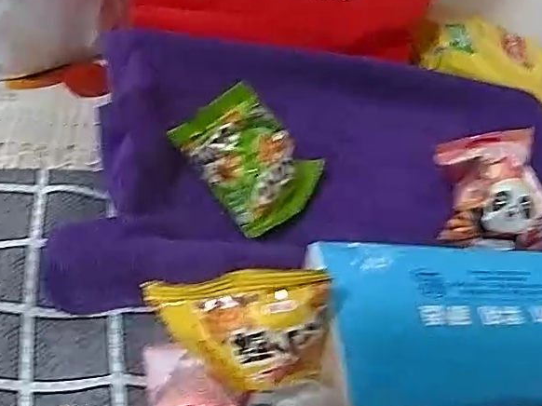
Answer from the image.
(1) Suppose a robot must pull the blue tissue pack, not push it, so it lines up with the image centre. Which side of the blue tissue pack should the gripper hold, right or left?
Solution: left
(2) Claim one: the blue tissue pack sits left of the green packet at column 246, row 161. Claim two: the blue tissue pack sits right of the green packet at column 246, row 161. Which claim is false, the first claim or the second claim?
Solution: the first claim
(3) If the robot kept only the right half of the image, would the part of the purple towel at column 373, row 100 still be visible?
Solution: yes
